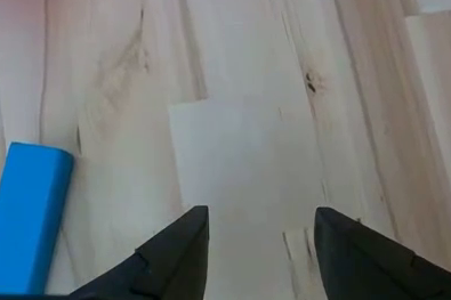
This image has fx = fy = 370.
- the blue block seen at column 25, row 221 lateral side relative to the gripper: Left
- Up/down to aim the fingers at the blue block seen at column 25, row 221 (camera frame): Down
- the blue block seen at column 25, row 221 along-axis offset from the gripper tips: 4.1 centimeters
